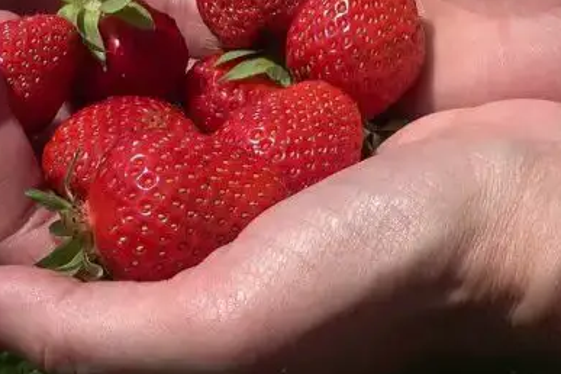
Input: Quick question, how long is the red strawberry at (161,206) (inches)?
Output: I make the red strawberry at (161,206) about 2.4 in.
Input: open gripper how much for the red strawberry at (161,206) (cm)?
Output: 3.4 cm wide.
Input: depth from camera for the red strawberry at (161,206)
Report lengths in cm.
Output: It's 44.2 cm away.
